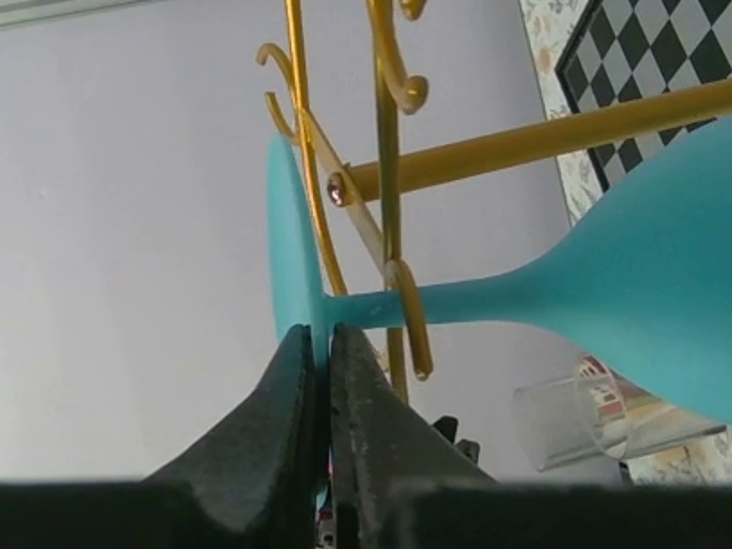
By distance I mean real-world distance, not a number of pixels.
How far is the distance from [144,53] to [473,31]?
0.407m

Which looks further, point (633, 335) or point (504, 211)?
point (504, 211)

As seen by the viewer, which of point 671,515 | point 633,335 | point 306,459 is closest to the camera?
point 671,515

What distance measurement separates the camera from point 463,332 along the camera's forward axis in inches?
38.04

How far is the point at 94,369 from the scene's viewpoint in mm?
903

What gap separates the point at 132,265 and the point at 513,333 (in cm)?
47.0

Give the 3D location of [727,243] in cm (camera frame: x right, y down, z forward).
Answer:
(6.8, -0.6, 14.9)

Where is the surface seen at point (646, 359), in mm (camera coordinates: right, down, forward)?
(56, 17, 159)

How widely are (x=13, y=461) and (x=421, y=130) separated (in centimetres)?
62.3

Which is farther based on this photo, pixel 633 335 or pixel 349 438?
pixel 633 335

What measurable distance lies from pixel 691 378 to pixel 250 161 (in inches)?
31.98

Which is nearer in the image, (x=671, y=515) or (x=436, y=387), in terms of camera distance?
(x=671, y=515)

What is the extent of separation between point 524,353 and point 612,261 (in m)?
0.841

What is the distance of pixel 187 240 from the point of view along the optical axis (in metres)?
0.918

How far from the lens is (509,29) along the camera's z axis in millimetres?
976

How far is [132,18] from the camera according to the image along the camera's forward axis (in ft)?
2.978

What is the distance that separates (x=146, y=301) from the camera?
0.911m

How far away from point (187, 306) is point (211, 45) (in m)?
0.315

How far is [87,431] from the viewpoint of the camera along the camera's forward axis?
0.902m

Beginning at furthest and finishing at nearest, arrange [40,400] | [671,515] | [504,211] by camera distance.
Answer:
1. [504,211]
2. [40,400]
3. [671,515]

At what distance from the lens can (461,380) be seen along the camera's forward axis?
0.966 meters

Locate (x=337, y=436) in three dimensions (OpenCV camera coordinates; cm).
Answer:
(-0.3, 1.9, 9.0)

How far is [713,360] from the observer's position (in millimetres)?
154
